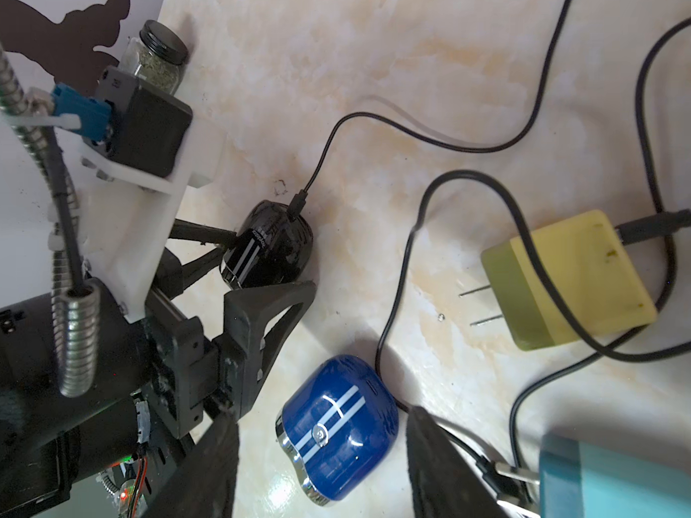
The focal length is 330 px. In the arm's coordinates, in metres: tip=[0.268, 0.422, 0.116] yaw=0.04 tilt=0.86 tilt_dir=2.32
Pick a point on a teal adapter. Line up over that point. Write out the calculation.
Teal adapter: at (621, 495)
Spot straight below the gripper: (442, 368)
Gap right in the picture ≈ 0.067 m
Gap up in the picture ≈ -0.028 m
Picture right, in the arm's axes = (cos(yaw), sin(yaw)) = (cos(0.04), sin(0.04)) = (0.999, 0.040)
Picture up, in the arm's axes = (-sin(yaw), cos(yaw)) = (-0.040, 0.999)
Move = gap right × picture right + gap up × picture up = 0.067 × (0.999, 0.040) + (-0.028) × (-0.040, 0.999) = (0.068, -0.025) m
New position = tip + move = (0.268, 0.422) + (0.068, -0.025) = (0.336, 0.397) m
Distance to move = √(0.068² + (-0.025)²) = 0.072 m
Lined up to begin with (within 0.02 m)? 0.072 ≥ 0.02, so no
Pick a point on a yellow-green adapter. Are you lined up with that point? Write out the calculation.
Yellow-green adapter: at (570, 278)
Spot straight below the gripper: (442, 368)
Gap right in the picture ≈ 0.059 m
Gap up in the picture ≈ 0.042 m
Picture right, in the arm's axes = (cos(yaw), sin(yaw)) = (cos(0.04), sin(0.04)) = (0.999, 0.040)
Picture up, in the arm's axes = (-sin(yaw), cos(yaw)) = (-0.040, 0.999)
Move = gap right × picture right + gap up × picture up = 0.059 × (0.999, 0.040) + 0.042 × (-0.040, 0.999) = (0.057, 0.044) m
New position = tip + move = (0.268, 0.422) + (0.057, 0.044) = (0.325, 0.466) m
Distance to move = √(0.057² + 0.044²) = 0.072 m
Lined up (within 0.02 m)? 0.072 ≥ 0.02, so no
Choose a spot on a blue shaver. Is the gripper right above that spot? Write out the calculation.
Blue shaver: at (337, 442)
Spot straight below the gripper: (442, 368)
Gap right in the picture ≈ -0.046 m
Gap up in the picture ≈ -0.036 m
Picture right, in the arm's axes = (cos(yaw), sin(yaw)) = (cos(0.04), sin(0.04)) = (0.999, 0.040)
Picture up, in the arm's axes = (-sin(yaw), cos(yaw)) = (-0.040, 0.999)
Move = gap right × picture right + gap up × picture up = -0.046 × (0.999, 0.040) + (-0.036) × (-0.040, 0.999) = (-0.045, -0.038) m
New position = tip + move = (0.268, 0.422) + (-0.045, -0.038) = (0.223, 0.384) m
Distance to move = √((-0.045)² + (-0.038)²) = 0.059 m
Lined up (within 0.02 m)? 0.059 ≥ 0.02, so no
